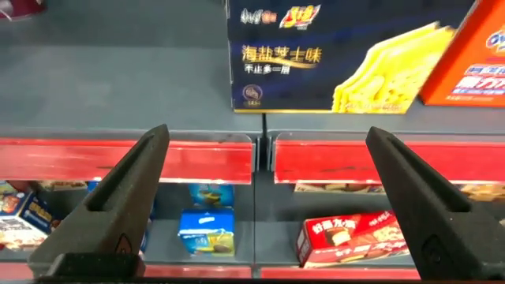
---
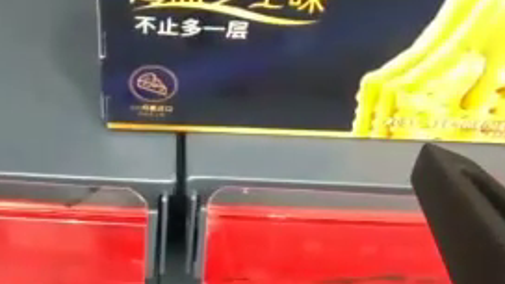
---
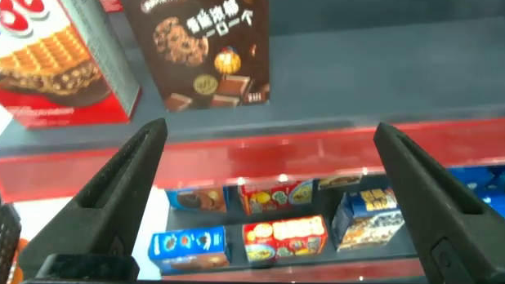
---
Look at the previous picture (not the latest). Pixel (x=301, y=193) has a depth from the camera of 211 mm.
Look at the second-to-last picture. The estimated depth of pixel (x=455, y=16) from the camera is 200 mm.
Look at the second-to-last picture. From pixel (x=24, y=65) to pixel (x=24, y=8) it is 40 mm.
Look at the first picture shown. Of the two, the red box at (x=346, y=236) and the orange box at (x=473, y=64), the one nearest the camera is the orange box.
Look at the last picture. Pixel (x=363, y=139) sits 200 mm from the camera.
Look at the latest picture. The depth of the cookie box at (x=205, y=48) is 175 mm.
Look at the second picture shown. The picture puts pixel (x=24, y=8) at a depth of 265 mm.
